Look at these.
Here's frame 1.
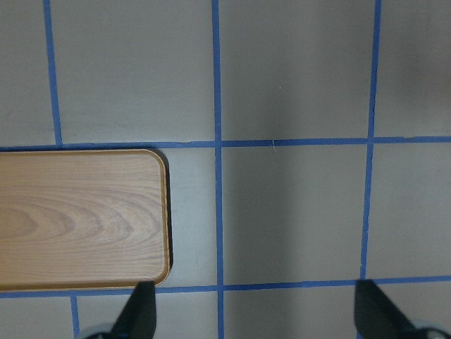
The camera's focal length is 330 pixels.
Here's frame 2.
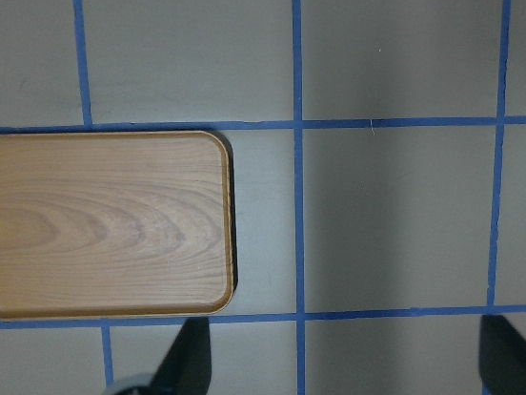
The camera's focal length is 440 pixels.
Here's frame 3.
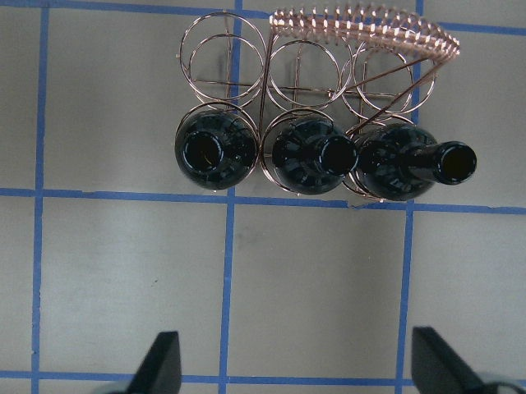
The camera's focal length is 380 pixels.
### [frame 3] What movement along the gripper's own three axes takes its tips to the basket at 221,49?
69 mm to the left, 217 mm up and 349 mm forward from the fingertips.

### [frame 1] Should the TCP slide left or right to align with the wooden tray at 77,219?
Left, no doubt.

